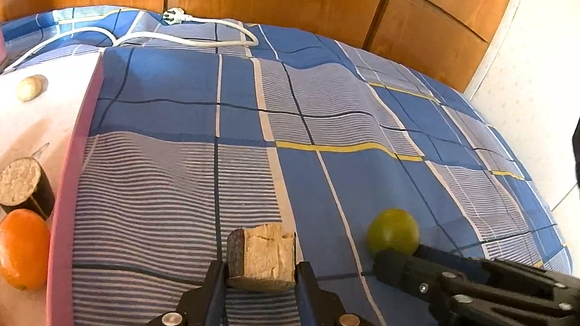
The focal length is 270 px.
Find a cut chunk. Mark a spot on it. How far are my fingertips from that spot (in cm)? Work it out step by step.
Where the fingertips would meet: pixel (258, 268), depth ≈ 13.1 cm
Cut chunk: pixel (263, 258), depth ≈ 11.1 cm
Ahead = object depth - fingertip depth = 11.1 - 13.1 = -2.0 cm
Right of the fingertips ≈ 0.2 cm
Down from the fingertips ≈ -0.9 cm
Distance = sqrt(ahead^2 + right^2 + down^2) = sqrt((-2.0)^2 + 0.2^2 + (-0.9)^2) = 2.2 cm
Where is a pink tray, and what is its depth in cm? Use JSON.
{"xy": [63, 200], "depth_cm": 10.7}
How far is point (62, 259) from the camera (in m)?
0.095
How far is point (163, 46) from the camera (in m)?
0.249
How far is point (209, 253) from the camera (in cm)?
13.4
